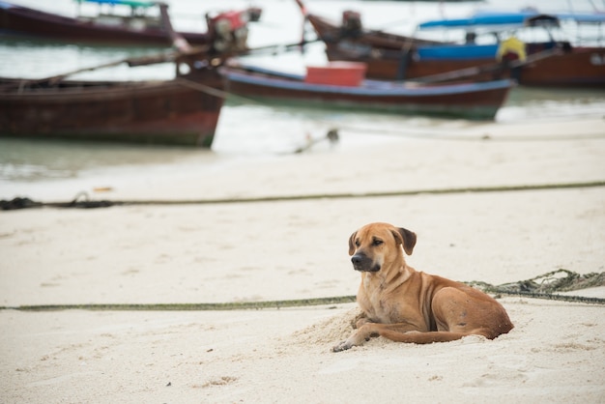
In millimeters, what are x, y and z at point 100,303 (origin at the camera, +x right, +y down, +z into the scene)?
(-1531, 767, 5664)

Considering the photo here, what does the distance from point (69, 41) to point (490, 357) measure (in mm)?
34383

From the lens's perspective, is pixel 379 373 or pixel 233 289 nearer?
pixel 379 373

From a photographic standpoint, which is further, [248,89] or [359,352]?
[248,89]

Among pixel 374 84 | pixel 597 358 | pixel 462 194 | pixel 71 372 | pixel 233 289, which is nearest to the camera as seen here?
pixel 597 358

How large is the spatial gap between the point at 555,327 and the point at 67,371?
8.95ft

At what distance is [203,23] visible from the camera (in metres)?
54.4

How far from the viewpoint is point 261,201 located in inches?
346

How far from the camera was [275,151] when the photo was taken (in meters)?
14.9

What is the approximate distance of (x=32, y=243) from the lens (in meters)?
7.68

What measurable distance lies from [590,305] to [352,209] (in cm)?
415

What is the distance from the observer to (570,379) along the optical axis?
324 cm

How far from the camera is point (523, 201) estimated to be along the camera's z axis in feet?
25.6

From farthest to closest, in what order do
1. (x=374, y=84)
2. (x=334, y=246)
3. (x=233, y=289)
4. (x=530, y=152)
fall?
(x=374, y=84)
(x=530, y=152)
(x=334, y=246)
(x=233, y=289)

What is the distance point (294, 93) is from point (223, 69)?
269 centimetres

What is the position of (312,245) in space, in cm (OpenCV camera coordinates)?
(9, 40, 696)

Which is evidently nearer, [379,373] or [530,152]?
[379,373]

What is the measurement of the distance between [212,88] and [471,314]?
1140 cm

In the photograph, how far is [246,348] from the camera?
4328 millimetres

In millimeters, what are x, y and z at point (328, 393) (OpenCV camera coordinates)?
(117, 878, 3410)

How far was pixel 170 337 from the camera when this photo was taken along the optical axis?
187 inches

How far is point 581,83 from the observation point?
22.3 m

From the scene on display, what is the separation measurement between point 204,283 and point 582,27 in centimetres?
4387
